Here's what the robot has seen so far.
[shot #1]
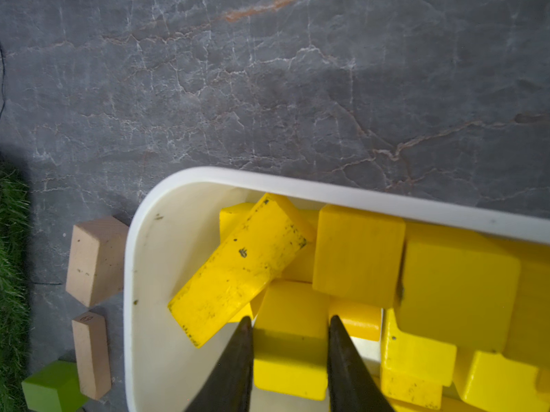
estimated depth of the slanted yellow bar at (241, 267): 11.4 centimetres
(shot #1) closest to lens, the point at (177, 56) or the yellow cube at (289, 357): the yellow cube at (289, 357)
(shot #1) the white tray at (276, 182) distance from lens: 8.3 centimetres
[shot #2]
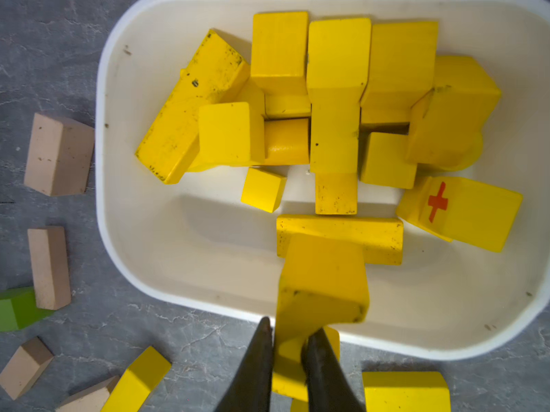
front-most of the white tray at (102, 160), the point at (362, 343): the point at (362, 343)
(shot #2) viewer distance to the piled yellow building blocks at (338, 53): 11.0 centimetres
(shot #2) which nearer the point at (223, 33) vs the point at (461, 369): the point at (223, 33)
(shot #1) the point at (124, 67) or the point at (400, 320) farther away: the point at (124, 67)
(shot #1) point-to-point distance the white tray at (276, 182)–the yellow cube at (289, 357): 6.2 centimetres
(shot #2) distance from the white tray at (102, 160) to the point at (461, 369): 28.9 centimetres
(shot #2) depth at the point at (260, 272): 17.5 centimetres
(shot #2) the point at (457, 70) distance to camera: 11.0 centimetres
